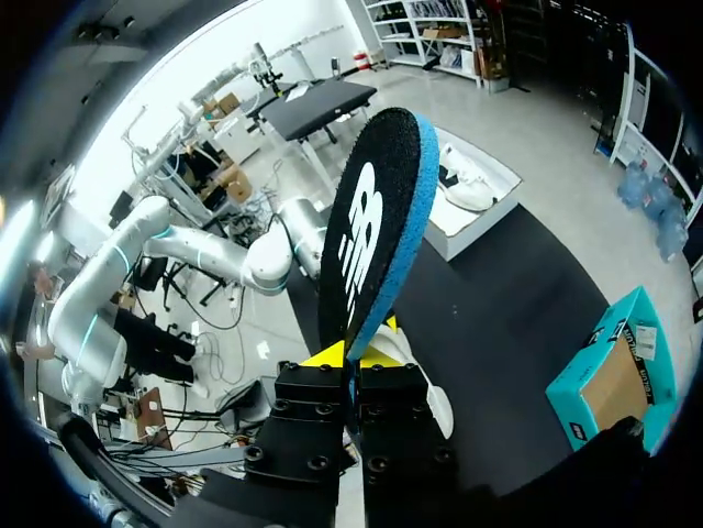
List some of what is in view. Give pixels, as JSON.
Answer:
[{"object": "insole", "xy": [372, 231]}]

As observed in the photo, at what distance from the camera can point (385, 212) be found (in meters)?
0.083

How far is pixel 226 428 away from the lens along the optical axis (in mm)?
868

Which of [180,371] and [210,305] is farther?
[210,305]

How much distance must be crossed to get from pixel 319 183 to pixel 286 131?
851mm

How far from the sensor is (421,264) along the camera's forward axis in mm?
560

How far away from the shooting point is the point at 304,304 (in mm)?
624

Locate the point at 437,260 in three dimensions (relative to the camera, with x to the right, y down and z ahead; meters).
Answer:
(0.209, 0.002, 0.548)

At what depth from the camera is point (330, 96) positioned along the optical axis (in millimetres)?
1398

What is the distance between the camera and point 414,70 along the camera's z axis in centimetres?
312.1

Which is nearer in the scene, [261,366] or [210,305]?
[261,366]

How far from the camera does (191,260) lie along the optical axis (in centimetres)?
51.2

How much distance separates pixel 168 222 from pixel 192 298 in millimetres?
2046

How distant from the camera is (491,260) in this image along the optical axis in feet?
1.625

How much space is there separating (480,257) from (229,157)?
412.8 centimetres

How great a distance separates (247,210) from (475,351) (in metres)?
2.318

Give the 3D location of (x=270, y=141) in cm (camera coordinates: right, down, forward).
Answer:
(-130.3, -186.4, 318.1)
